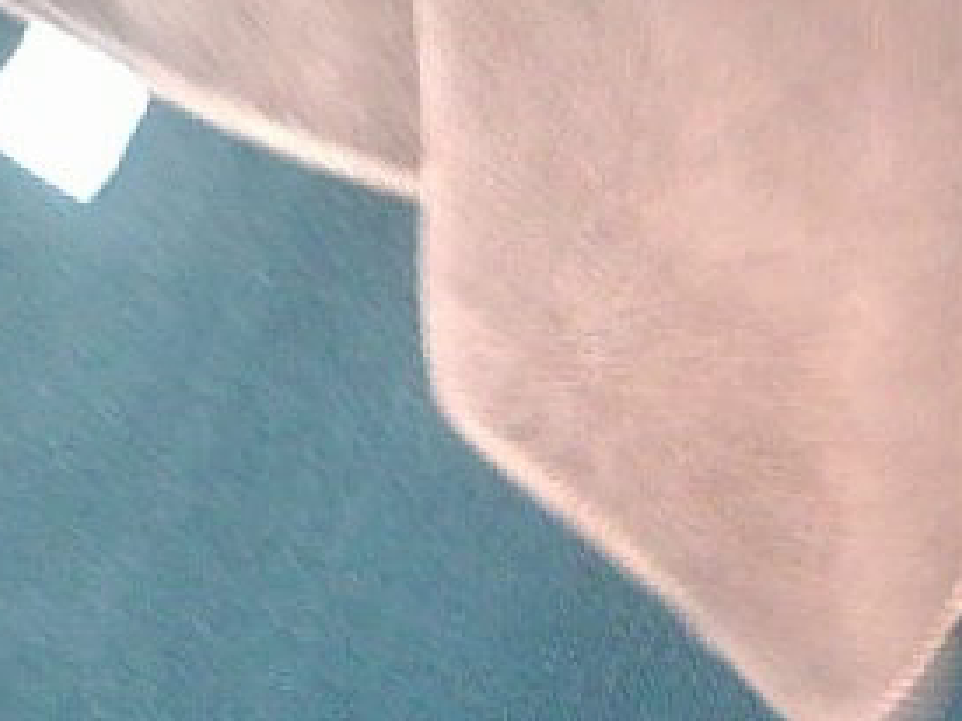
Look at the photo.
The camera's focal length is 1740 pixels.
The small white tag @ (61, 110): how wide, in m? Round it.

Around 0.03 m, I'd say.

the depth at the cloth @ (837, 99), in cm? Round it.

The cloth @ (837, 99) sits about 34 cm away.

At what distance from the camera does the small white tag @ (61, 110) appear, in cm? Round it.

About 38 cm from the camera.

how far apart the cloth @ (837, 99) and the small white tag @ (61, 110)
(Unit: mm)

I get 171 mm.

